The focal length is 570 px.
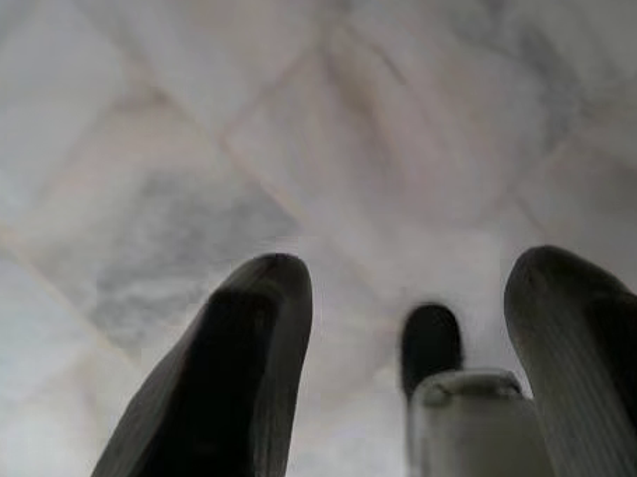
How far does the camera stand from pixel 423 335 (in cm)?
63.2

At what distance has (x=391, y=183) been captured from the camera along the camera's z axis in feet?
2.15

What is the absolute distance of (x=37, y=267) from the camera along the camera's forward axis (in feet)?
2.28

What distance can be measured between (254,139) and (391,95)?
6.59 inches

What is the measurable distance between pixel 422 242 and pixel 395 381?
0.16m

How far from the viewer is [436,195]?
650 millimetres

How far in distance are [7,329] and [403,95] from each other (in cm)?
53.6

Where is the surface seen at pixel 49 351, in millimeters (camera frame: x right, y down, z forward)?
(-310, 132, 691)

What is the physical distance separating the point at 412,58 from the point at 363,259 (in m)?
0.24

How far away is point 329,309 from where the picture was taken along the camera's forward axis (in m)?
0.66

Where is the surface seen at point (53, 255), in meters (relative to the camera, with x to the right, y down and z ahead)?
(-0.307, 0.020, 0.694)

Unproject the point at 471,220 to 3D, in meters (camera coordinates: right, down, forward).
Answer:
(0.176, -0.021, 0.645)

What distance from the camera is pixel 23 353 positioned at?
69.5cm

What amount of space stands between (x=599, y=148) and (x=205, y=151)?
1.513 feet

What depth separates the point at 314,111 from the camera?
667 mm

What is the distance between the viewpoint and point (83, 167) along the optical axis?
27.35 inches

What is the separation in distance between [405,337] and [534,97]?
31.7cm

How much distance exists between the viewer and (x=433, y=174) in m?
0.65
